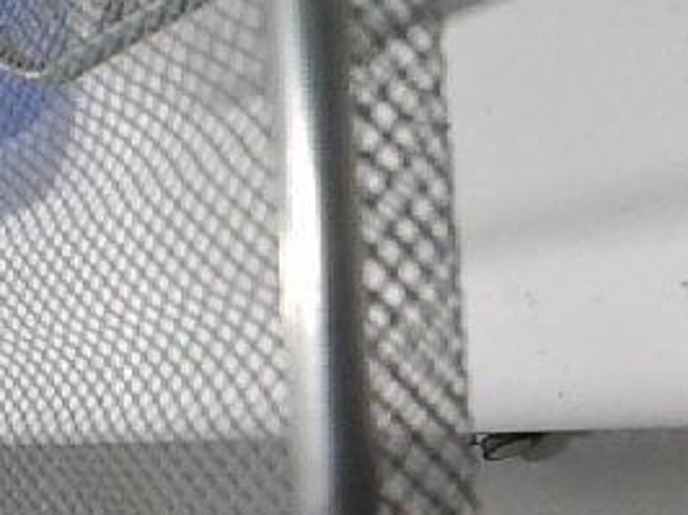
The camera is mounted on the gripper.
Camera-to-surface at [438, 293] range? 101 mm
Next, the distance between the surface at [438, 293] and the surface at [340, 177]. 16 mm
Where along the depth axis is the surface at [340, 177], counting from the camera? 89 mm
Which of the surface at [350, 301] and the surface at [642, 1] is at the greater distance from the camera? The surface at [642, 1]
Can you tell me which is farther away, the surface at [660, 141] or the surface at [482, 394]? The surface at [482, 394]
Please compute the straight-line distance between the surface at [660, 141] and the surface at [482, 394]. 65 mm
